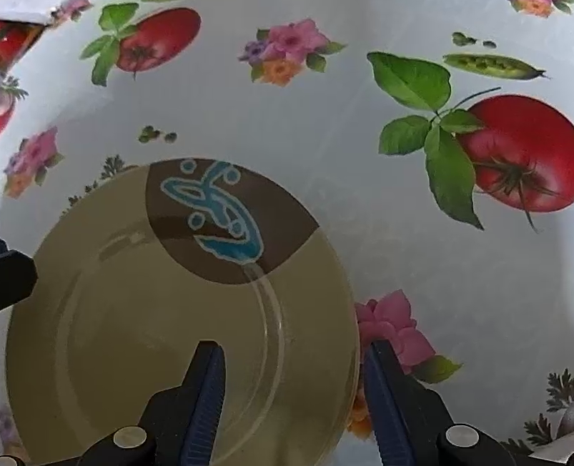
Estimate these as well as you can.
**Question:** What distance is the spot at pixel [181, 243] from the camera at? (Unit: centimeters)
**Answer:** 16.6

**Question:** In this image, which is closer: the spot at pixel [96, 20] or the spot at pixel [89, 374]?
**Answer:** spot at pixel [89, 374]

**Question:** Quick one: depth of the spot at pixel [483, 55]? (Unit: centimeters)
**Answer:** 21.0

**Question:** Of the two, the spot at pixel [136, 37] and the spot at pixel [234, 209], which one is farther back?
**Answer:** spot at pixel [136, 37]

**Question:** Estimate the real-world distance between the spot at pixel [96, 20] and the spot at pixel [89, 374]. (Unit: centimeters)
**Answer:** 29.6

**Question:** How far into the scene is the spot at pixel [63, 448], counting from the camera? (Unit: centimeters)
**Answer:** 14.2

